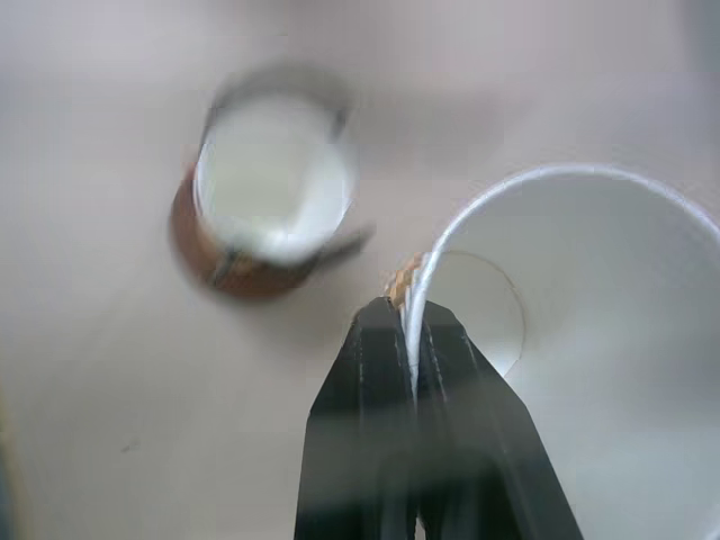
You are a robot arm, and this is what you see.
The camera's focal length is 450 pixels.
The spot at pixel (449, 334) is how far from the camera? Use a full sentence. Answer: The camera is separated from the spot at pixel (449, 334) by 7.2 centimeters.
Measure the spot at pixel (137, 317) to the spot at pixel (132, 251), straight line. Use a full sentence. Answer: The real-world distance between the spot at pixel (137, 317) and the spot at pixel (132, 251) is approximately 4.1 centimeters.
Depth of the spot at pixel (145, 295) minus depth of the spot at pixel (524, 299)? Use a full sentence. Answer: Relative to the camera, the spot at pixel (145, 295) is deeper than the spot at pixel (524, 299) by 12.1 centimeters.
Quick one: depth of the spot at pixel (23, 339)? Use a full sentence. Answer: From the viewpoint of this photo, the spot at pixel (23, 339) is 24.5 centimeters away.
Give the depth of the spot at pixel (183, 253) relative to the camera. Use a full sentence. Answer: In camera coordinates, the spot at pixel (183, 253) has a depth of 28.4 centimeters.
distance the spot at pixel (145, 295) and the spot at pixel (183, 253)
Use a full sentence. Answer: As the crow flies, the spot at pixel (145, 295) to the spot at pixel (183, 253) is 3.5 centimeters.
